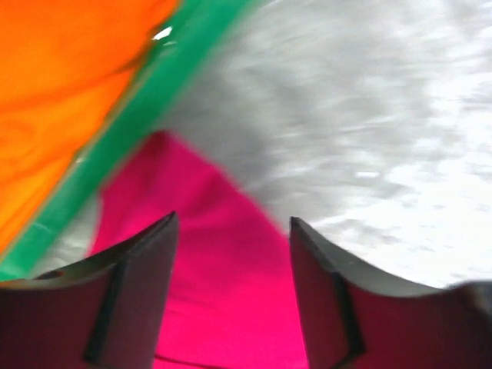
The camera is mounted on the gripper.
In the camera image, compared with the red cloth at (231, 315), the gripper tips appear higher.
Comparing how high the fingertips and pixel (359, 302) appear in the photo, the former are higher.
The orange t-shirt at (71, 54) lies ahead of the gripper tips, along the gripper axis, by 4.6 cm.
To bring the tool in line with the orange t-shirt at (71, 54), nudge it left.
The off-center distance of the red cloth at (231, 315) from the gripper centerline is 0.4 cm left.
